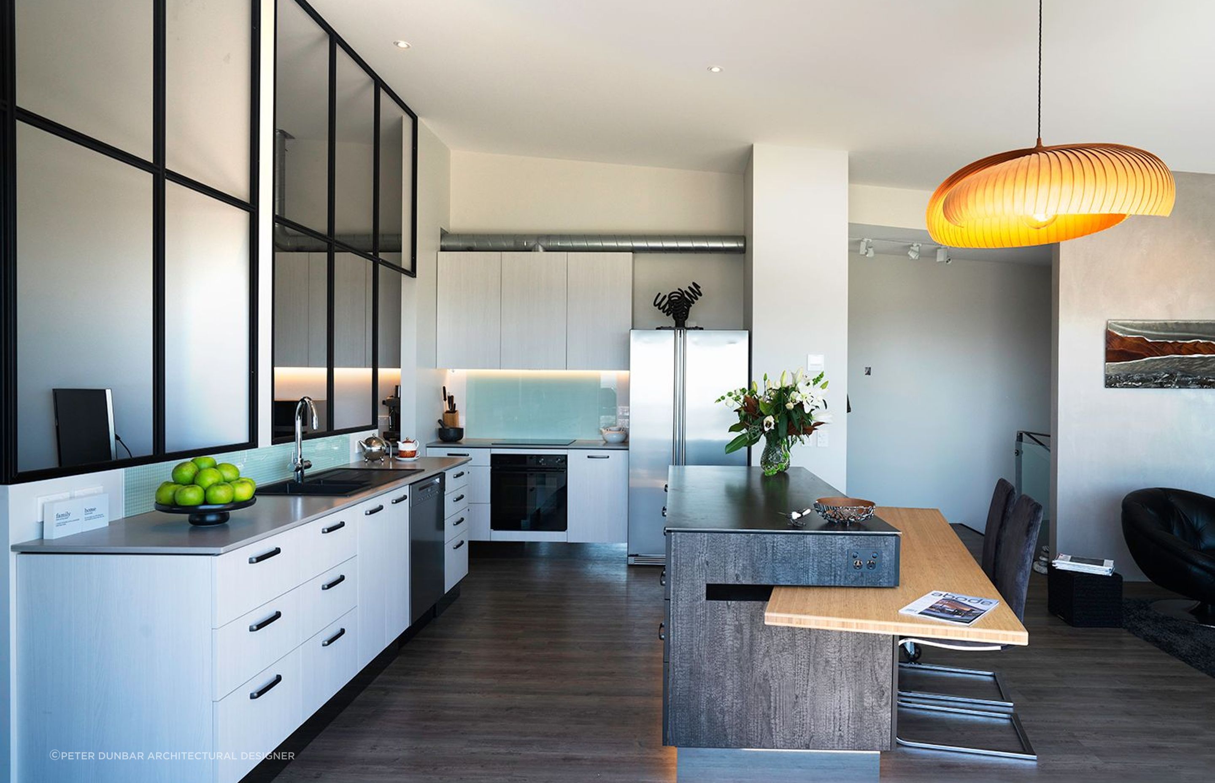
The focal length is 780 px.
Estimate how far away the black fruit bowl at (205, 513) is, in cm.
264.5
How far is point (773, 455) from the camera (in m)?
4.172
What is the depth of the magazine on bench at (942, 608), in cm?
237.1
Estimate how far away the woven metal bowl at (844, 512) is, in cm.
279.5
